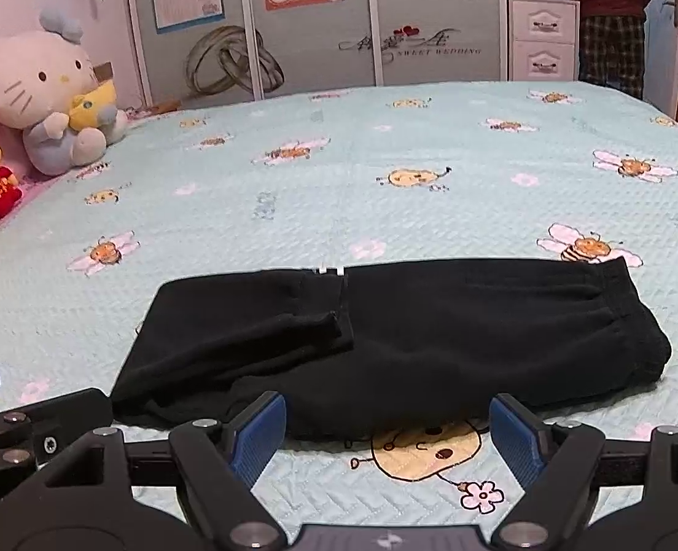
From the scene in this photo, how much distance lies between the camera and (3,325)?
0.598m

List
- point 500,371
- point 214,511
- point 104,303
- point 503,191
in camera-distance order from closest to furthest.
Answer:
point 214,511 → point 500,371 → point 104,303 → point 503,191

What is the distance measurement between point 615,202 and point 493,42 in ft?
5.972

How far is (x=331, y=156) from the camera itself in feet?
3.128

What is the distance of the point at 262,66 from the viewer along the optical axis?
7.530 ft

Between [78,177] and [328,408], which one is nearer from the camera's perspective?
[328,408]

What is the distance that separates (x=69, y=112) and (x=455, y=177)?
47.75 inches

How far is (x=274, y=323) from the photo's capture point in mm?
440

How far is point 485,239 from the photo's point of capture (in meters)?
0.611

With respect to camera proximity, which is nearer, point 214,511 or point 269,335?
point 214,511

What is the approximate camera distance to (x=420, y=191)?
2.496 ft

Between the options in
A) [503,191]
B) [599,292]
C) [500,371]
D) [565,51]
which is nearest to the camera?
[500,371]

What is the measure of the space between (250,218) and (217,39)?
1.951 m

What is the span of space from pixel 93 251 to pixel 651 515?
2.844 feet

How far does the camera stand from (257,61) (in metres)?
2.280

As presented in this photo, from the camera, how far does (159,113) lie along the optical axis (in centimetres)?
189.6

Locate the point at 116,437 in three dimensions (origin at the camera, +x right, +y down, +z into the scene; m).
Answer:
(-0.046, 0.032, 0.082)

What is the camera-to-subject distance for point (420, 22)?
2.071 metres

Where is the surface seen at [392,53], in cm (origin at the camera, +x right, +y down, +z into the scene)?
(25.3, -116.2, 218.5)

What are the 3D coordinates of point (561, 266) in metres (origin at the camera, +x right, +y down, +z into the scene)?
(0.249, -0.011, 0.473)

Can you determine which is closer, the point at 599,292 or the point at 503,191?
the point at 599,292

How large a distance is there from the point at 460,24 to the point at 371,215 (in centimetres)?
188.2

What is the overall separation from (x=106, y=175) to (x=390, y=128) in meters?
0.767
